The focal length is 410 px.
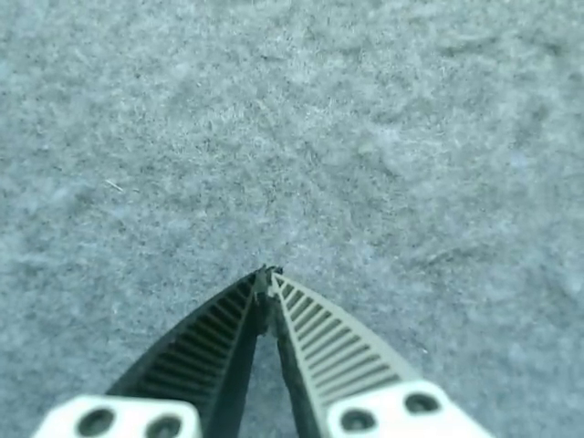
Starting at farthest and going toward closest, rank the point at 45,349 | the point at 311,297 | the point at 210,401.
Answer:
1. the point at 45,349
2. the point at 311,297
3. the point at 210,401

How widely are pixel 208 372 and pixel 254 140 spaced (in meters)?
0.082

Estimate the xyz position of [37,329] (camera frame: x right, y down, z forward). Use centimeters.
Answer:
(-8.2, 3.6, 13.4)

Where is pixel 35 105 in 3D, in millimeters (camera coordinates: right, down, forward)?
(-88, -39, 141)

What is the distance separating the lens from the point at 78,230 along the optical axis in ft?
0.451

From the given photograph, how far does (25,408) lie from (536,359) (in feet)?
0.552

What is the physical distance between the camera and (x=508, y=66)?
15.0 centimetres

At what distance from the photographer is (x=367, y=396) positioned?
0.073m

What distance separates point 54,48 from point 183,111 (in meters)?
0.051

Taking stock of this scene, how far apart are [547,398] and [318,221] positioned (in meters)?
0.097

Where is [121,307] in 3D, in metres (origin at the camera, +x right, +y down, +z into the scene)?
(-0.056, 0.029, 0.136)

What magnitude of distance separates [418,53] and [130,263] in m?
0.124

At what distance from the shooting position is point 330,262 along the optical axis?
140 millimetres

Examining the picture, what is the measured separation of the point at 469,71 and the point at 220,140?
3.64 inches

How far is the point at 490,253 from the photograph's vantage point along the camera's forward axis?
14.2 cm

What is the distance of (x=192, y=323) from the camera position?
0.101 meters

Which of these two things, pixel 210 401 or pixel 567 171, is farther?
pixel 567 171

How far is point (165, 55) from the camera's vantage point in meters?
0.145

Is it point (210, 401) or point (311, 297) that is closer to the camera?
point (210, 401)

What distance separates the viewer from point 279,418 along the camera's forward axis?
5.26 inches

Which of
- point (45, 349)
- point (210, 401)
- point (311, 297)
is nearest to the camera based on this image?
point (210, 401)

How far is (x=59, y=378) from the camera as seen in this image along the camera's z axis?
5.22 inches

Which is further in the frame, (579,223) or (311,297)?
(579,223)
